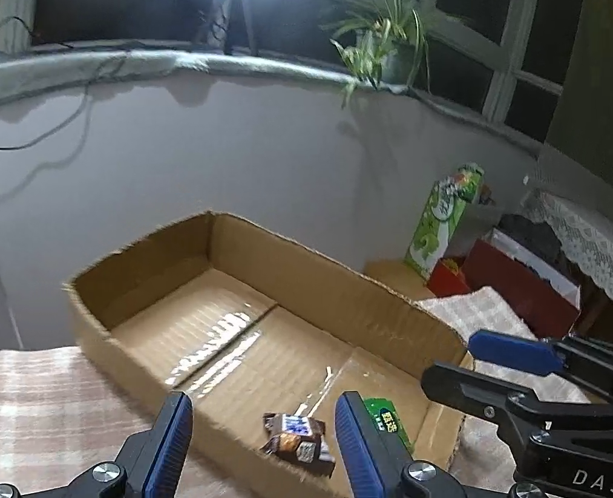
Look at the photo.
[request] Depth of the spot at 489,77 from the viewer? I need it in cm. No need to be exact.
[reply] 180
[request] What distance separates the spot at 554,294 from the camera? I need it in cm. No need to be exact.
[reply] 69
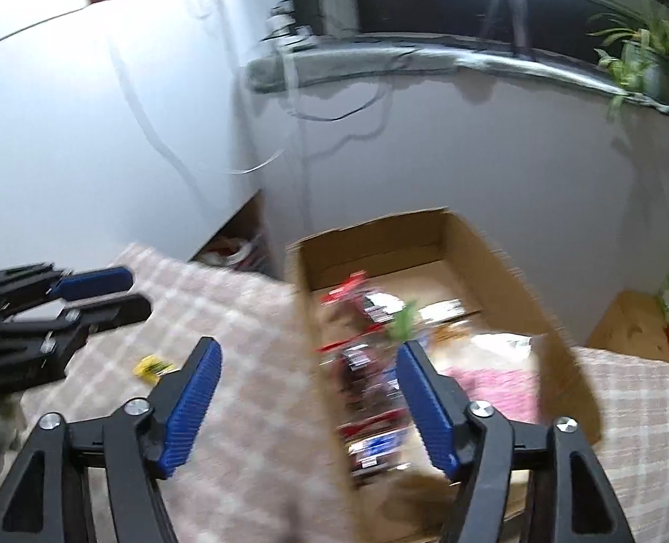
[request] Depth of the spot at 237,154 from the viewer? I need it in cm. No need to be exact.
[reply] 66
[request] What distance separates the spot at 312,37 from the camera? I need it in cm. No need to be exact.
[reply] 64
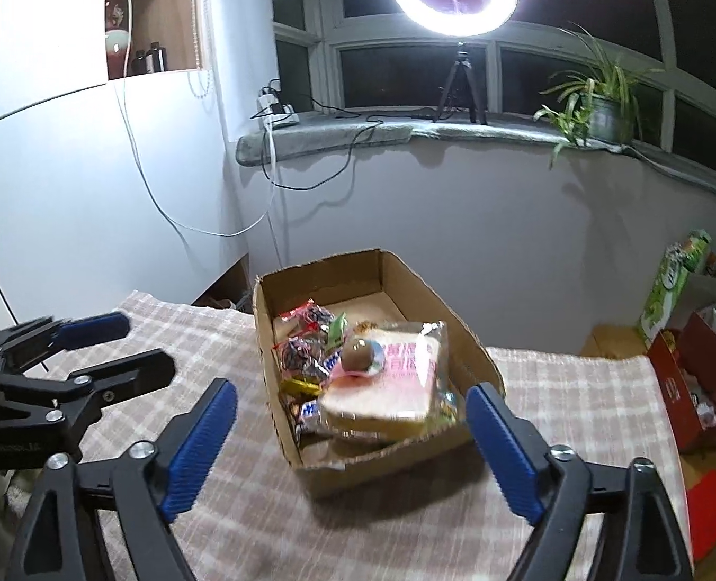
[request] Depth of the spot at 188,543 from the viewer? I need it in cm. No need to be exact.
[reply] 17
[request] What distance separates the spot at 375,205 from the camera? I need it in cm. No need to be exact.
[reply] 70
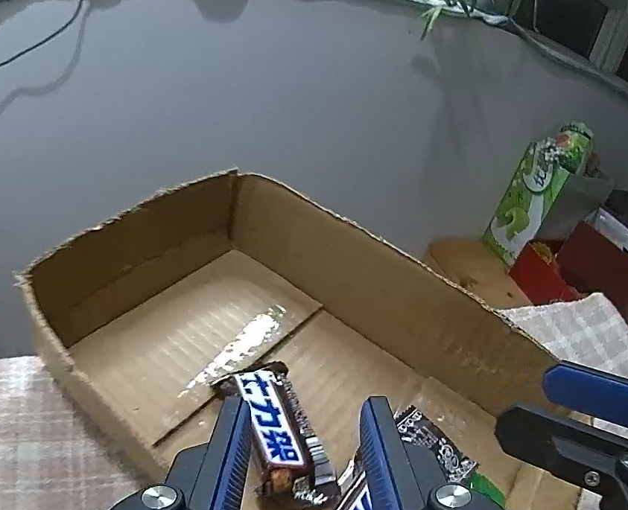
[request] Depth of the spot at 509,182 from the viewer? I need it in cm. No need to be exact.
[reply] 87
[request] What distance separates the spot at 192,351 from the camera? I need it in cm. No need to be exact.
[reply] 24
